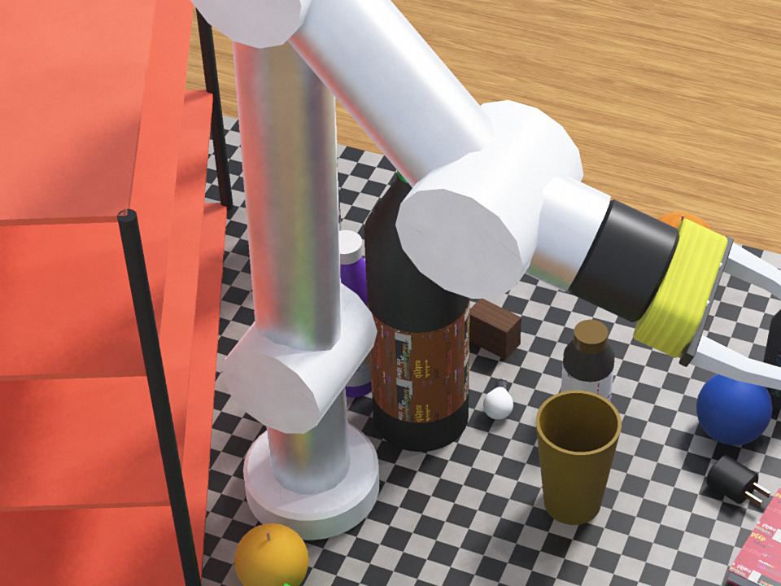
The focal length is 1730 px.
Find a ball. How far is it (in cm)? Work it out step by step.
Position in the image: (733, 410)
Edge pixels: (697, 402), (769, 422)
Span in the image = √((769 - 697)² + (422 - 402)²) = 75 px
Physical span ≈ 6.5 cm
Depth = focal length · physical span / span in the image = 1730 · 6.5 / 75 = 149.9 cm
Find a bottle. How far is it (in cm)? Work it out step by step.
Position in the image: (413, 340)
Edge pixels: (371, 312), (469, 308)
Span in the image = √((469 - 371)² + (312 - 308)²) = 98 px
Physical span ≈ 8.3 cm
Depth = focal length · physical span / span in the image = 1730 · 8.3 / 98 = 146.5 cm
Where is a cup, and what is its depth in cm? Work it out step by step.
Position in the image: (576, 471)
Edge pixels: (578, 391), (578, 524)
Span in the image = 524 - 391 = 133 px
Physical span ≈ 12.0 cm
Depth = focal length · physical span / span in the image = 1730 · 12.0 / 133 = 156.1 cm
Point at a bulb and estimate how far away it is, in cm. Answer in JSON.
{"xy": [499, 401], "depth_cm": 156.6}
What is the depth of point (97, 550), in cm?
148.3
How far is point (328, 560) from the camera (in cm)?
147.6
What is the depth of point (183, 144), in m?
1.634
